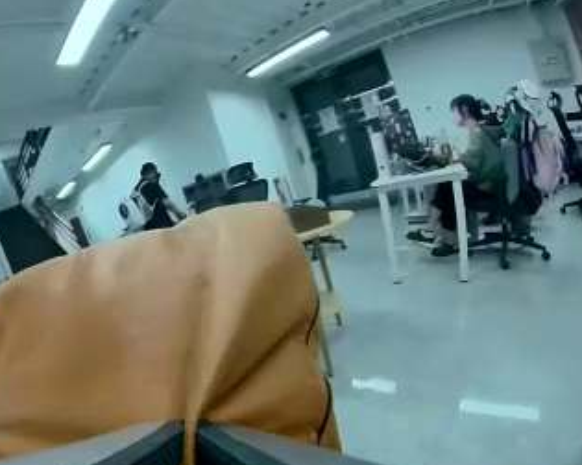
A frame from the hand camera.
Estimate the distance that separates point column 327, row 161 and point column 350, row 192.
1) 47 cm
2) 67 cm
2)
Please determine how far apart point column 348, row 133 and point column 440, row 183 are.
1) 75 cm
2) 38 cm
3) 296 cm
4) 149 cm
3)
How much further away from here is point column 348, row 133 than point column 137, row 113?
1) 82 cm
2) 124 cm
2)
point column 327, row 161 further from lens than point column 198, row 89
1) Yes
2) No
1)
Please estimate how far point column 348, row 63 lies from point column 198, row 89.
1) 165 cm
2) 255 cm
2)
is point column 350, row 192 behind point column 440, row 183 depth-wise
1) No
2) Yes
2)
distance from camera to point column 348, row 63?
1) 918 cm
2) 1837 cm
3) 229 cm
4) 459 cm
4)
